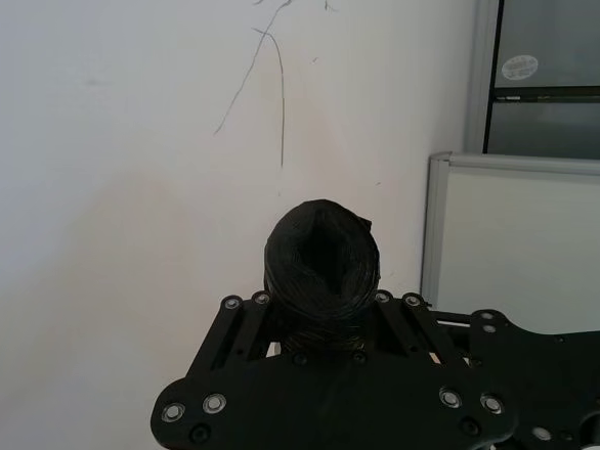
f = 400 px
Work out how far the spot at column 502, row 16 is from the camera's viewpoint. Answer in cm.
roughly 102.0 centimeters
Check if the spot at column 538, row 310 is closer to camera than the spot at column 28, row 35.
nope
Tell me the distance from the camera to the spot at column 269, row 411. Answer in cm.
roughly 10.5 centimeters
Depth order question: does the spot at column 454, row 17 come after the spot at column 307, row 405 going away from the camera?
yep
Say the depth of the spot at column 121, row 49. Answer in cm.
roughly 19.9 centimeters
